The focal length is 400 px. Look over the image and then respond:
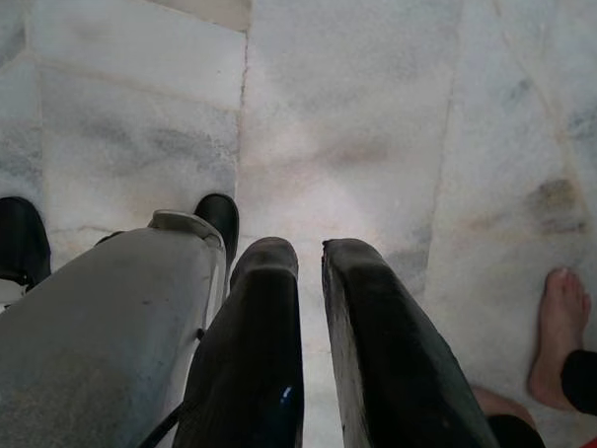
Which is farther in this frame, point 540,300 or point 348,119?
point 540,300

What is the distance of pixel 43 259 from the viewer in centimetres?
58.6

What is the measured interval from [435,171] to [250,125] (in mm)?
310

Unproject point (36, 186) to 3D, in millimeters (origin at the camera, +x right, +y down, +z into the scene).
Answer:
(-394, -57, 589)

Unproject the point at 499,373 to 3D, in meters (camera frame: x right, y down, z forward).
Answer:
(0.366, 0.272, 0.725)

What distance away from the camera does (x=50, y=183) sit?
59.0 cm

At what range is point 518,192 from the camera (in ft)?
2.226

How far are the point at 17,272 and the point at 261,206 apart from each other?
0.348 meters

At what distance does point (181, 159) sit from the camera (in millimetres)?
605

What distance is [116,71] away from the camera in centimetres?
57.8

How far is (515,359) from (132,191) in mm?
723

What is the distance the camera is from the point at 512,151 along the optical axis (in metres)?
0.666

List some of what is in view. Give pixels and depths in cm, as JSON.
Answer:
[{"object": "marble floor", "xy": [374, 109], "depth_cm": 62.8}]

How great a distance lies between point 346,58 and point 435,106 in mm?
162

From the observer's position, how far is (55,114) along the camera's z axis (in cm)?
57.8

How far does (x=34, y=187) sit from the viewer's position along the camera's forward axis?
1.934ft

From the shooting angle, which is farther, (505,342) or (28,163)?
(505,342)

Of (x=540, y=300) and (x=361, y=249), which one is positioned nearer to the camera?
(x=361, y=249)
